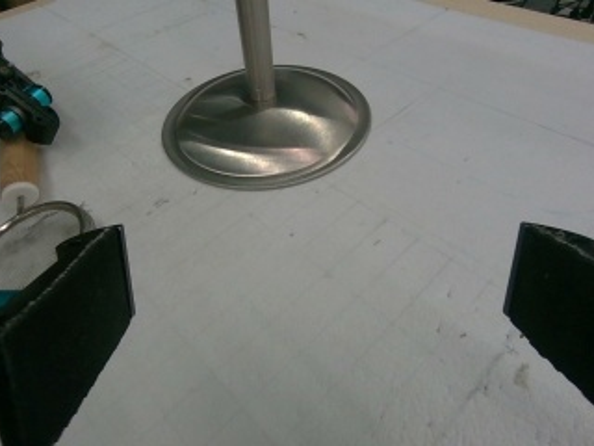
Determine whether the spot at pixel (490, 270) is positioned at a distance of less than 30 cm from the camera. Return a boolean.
true

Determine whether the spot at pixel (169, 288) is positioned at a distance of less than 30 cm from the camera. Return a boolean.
true

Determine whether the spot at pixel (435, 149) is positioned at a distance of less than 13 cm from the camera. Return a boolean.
false

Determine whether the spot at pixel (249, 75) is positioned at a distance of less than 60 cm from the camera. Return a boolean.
true

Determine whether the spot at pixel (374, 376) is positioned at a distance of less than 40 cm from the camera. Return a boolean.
true

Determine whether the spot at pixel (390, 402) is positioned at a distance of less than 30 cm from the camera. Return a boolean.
true

